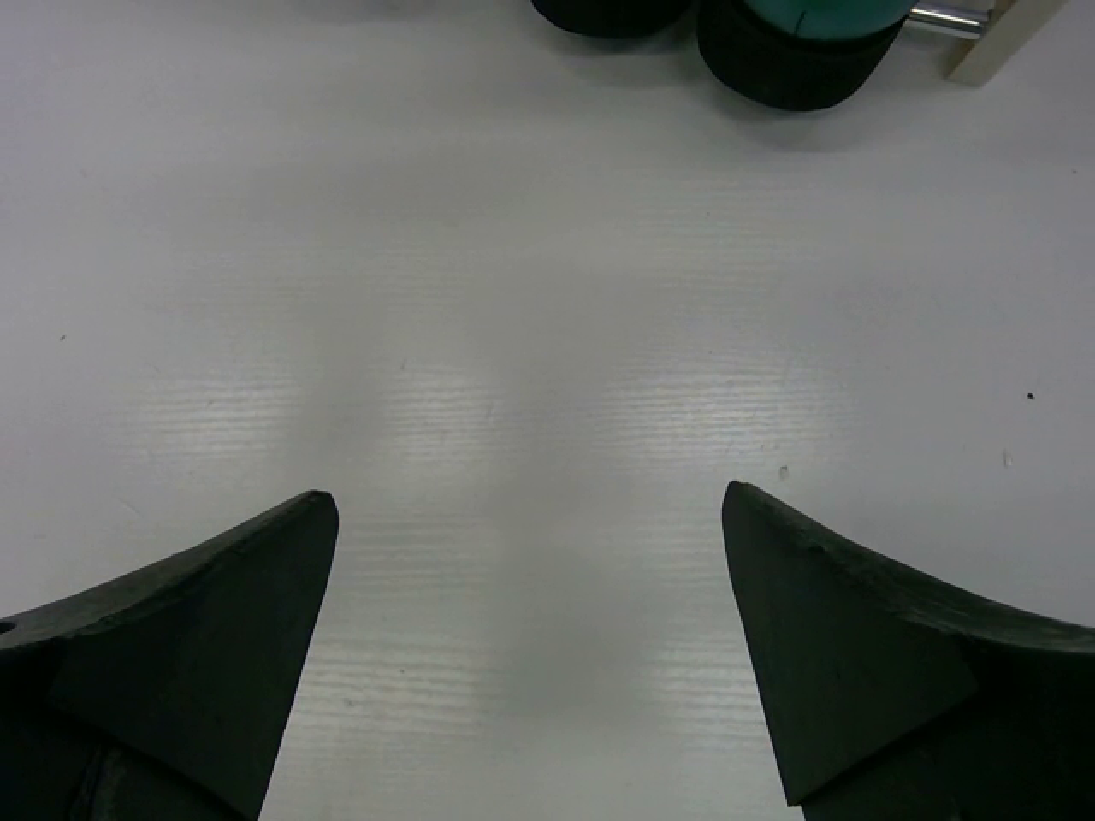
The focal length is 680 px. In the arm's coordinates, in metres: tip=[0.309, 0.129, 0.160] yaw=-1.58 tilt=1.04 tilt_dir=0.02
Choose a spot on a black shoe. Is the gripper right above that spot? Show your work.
Black shoe: at (621, 26)
Where the gripper would land: (557, 513)
Error right in the image: about 0.029 m
Error up in the image: about 0.184 m
Image right, in the arm's axes = (cos(yaw), sin(yaw)) = (cos(-1.58), sin(-1.58)) = (-0.009, -1.000)
Image up, in the arm's axes = (-sin(yaw), cos(yaw)) = (1.000, -0.009)
Move = error right * image right + error up * image up = 0.029 * (-0.009, -1.000) + 0.184 * (1.000, -0.009) = (0.184, -0.031) m
New position = tip + move = (0.309, 0.129) + (0.184, -0.031) = (0.493, 0.098) m
Length of the move = sqrt(0.184^2 + (-0.031)^2) = 0.187 m
Lined up (within 0.02 m)? 0.187 >= 0.02, so no
